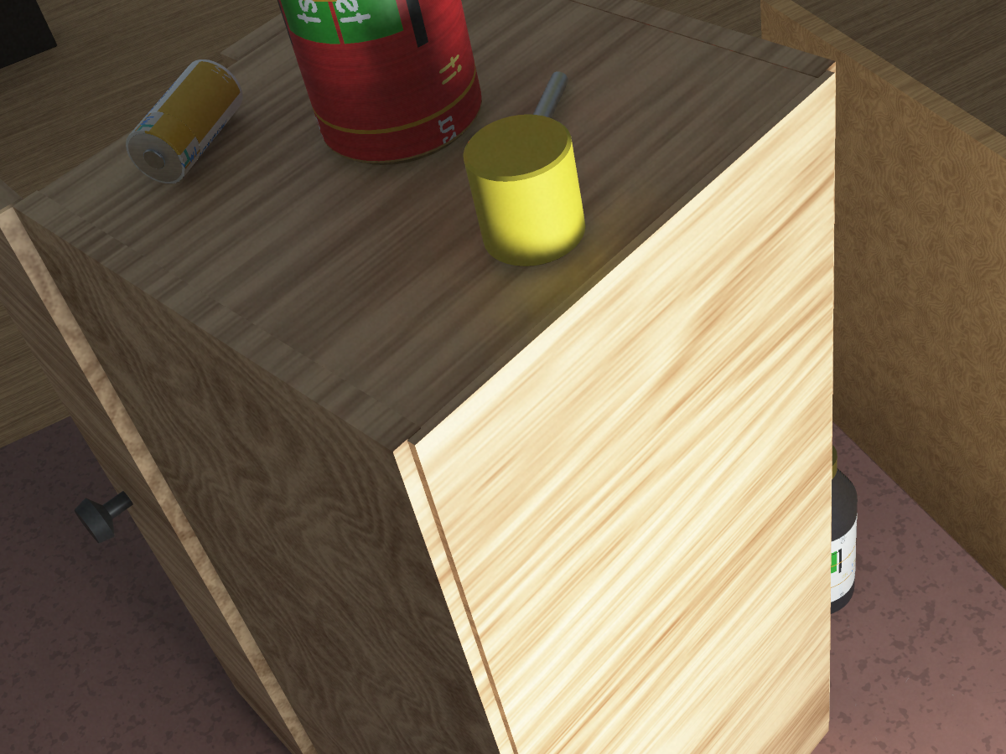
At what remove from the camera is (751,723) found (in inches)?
28.74

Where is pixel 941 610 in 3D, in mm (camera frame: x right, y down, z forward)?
(302, 161, 894)

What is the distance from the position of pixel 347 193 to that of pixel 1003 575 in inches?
42.40

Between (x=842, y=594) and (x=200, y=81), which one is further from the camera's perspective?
(x=842, y=594)

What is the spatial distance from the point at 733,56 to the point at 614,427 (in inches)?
6.20

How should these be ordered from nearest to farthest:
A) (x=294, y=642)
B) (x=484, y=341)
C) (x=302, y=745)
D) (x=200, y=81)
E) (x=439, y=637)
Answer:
(x=484, y=341) → (x=439, y=637) → (x=200, y=81) → (x=294, y=642) → (x=302, y=745)

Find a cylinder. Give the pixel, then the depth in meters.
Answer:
[526, 189], 0.422 meters

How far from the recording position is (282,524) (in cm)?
54.4

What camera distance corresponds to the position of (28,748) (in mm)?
945

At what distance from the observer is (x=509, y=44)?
54.9cm

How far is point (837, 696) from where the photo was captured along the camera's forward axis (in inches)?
33.97

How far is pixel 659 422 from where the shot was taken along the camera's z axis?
50.6 centimetres

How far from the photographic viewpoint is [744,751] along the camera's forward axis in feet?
2.428

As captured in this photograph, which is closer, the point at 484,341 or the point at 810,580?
the point at 484,341

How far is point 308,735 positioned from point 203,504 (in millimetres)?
266

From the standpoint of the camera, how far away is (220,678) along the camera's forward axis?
3.145 ft

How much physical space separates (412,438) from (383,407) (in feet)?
0.057

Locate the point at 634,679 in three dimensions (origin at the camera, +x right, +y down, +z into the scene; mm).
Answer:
(59, 137, 588)
